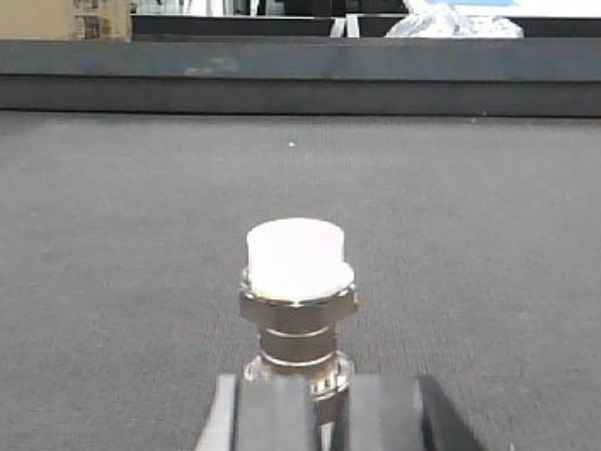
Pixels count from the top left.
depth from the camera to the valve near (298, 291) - 278 mm
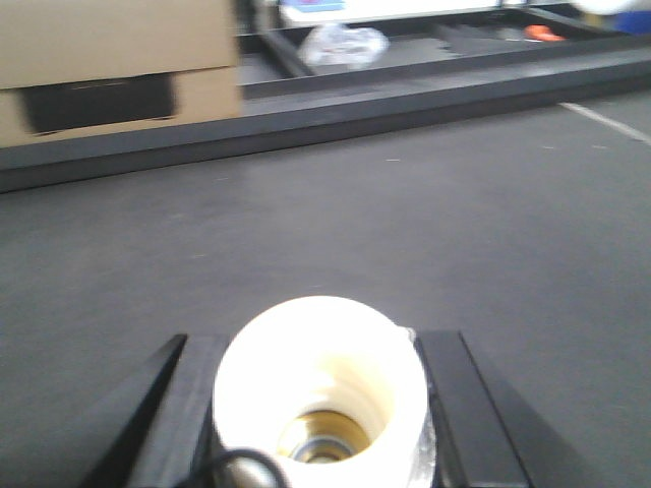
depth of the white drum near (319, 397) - 132 mm
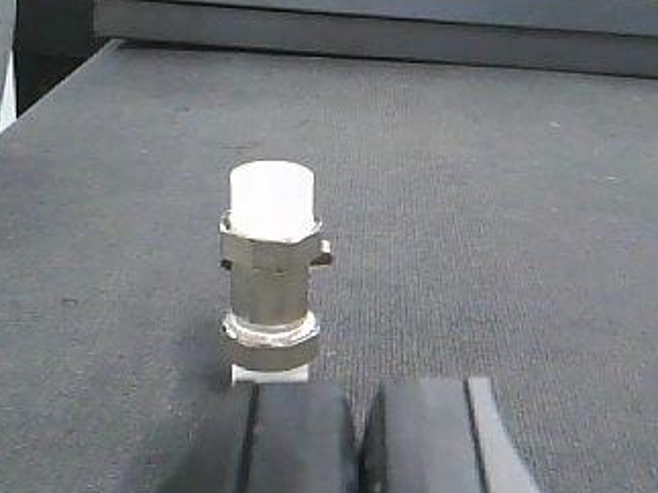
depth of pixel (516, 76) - 897 mm
